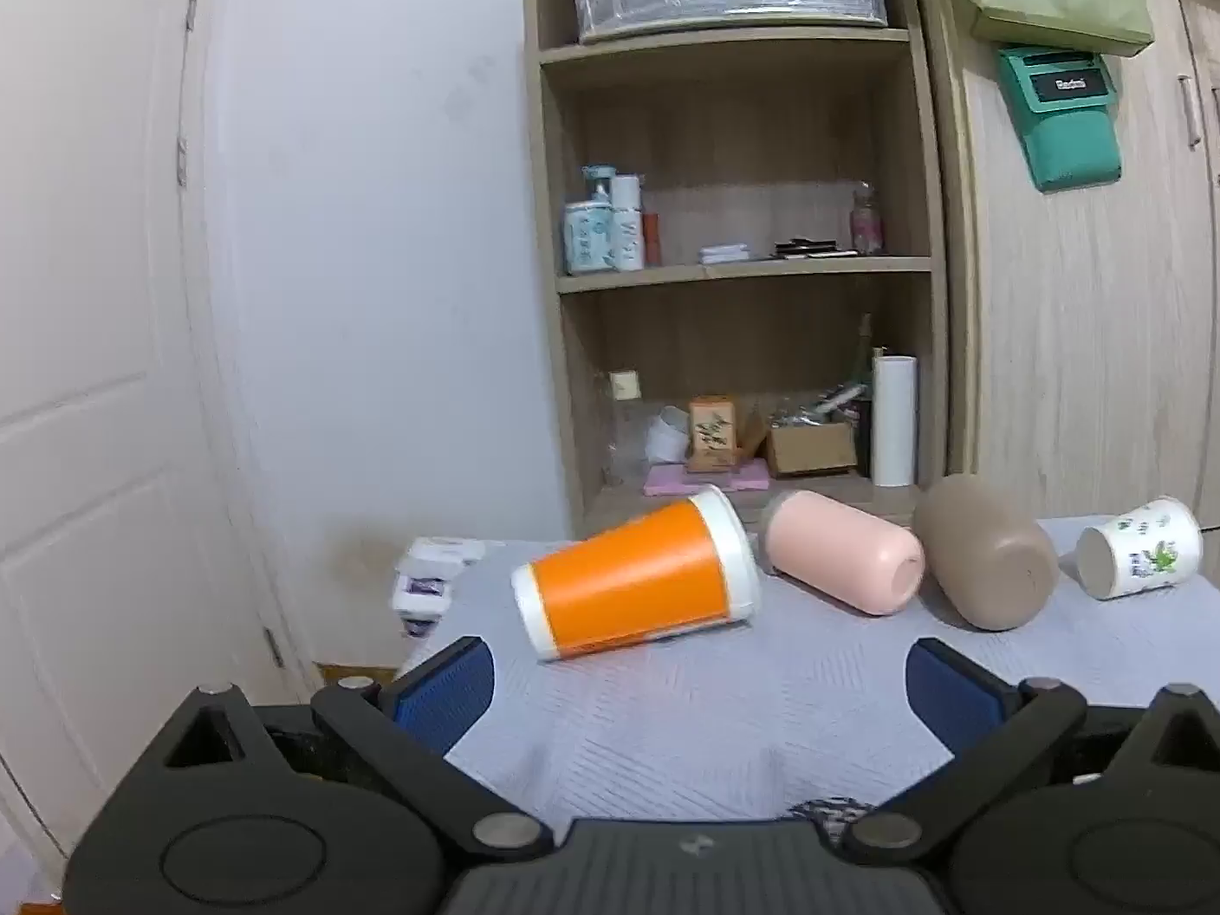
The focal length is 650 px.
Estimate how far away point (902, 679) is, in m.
0.349
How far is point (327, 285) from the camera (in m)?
1.091
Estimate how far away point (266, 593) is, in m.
1.243
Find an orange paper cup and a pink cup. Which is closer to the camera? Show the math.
Orange paper cup: at (677, 569), depth ~ 37.8 cm
Pink cup: at (840, 549), depth ~ 41.7 cm
Compare the depths: 37.8 < 41.7
Closer: orange paper cup
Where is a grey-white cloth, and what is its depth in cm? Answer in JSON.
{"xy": [782, 710], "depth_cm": 33.5}
